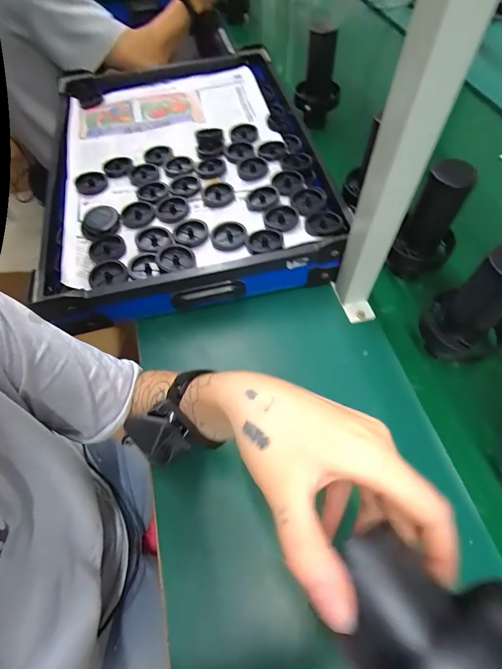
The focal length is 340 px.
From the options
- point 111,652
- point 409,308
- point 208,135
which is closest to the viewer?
point 111,652

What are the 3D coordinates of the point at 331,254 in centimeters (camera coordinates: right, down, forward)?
(11.0, -11.0, 46.5)

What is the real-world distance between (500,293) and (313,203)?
0.287 m

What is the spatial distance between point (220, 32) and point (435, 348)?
941 millimetres

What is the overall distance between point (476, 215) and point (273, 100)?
0.506 metres

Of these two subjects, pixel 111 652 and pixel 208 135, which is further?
pixel 208 135

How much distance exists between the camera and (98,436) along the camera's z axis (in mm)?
345

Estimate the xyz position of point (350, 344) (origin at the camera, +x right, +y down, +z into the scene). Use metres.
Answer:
(0.141, 0.015, 0.482)

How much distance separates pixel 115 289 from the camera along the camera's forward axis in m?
0.453

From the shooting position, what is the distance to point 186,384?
28.4 centimetres

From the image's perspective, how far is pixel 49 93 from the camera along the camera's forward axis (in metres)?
0.709

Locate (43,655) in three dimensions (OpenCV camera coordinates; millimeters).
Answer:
(-148, 229, 243)

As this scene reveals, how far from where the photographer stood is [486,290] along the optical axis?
0.364 meters

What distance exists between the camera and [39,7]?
2.017 feet

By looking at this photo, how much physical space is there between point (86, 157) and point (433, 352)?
672 mm

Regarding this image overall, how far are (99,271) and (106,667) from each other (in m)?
0.471

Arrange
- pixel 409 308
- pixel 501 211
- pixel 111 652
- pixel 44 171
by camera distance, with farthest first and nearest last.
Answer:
pixel 44 171, pixel 501 211, pixel 409 308, pixel 111 652

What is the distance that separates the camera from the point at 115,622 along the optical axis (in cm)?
40.6

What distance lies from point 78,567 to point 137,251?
375 millimetres

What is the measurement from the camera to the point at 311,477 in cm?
17.1

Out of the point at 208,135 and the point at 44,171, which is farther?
the point at 44,171

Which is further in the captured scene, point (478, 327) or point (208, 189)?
point (208, 189)

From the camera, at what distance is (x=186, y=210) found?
538mm
